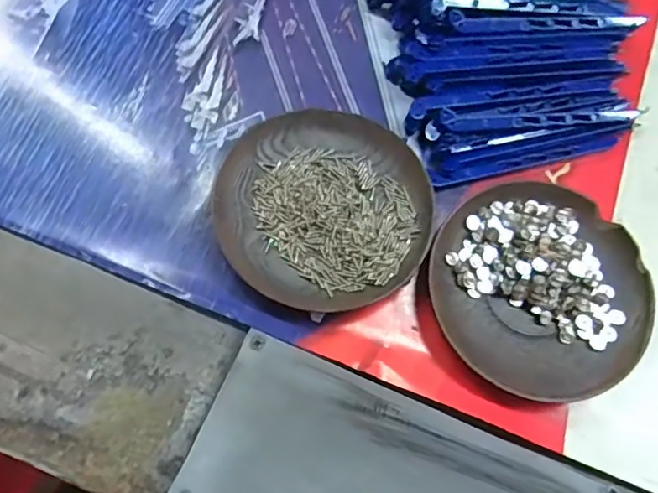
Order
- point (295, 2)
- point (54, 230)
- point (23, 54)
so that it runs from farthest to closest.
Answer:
1. point (295, 2)
2. point (23, 54)
3. point (54, 230)

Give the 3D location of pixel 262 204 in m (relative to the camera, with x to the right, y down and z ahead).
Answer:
(-0.037, -0.023, 0.306)

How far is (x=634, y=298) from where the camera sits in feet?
0.998

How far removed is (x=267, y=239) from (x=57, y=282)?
0.114m

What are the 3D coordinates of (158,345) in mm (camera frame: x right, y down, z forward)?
(-88, 51, 286)

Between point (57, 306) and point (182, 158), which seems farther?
point (182, 158)

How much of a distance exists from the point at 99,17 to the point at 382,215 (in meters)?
0.220

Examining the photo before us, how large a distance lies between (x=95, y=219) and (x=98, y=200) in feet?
0.036

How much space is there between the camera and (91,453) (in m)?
0.267

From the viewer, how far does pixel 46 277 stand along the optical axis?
11.54 inches

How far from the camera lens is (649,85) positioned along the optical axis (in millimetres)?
367

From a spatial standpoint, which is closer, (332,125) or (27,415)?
(27,415)

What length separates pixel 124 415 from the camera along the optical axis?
0.902 ft

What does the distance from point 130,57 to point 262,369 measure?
209 mm

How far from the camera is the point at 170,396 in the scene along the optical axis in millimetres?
280

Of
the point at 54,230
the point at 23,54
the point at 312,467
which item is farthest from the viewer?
the point at 23,54

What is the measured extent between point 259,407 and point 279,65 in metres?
0.206

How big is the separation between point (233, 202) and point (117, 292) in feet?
0.257

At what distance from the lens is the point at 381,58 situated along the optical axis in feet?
1.170

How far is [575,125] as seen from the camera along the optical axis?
0.340 m

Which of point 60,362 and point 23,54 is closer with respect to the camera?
point 60,362

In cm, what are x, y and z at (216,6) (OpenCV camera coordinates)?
(-7.3, -15.5, 36.1)

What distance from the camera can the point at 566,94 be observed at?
1.121 ft
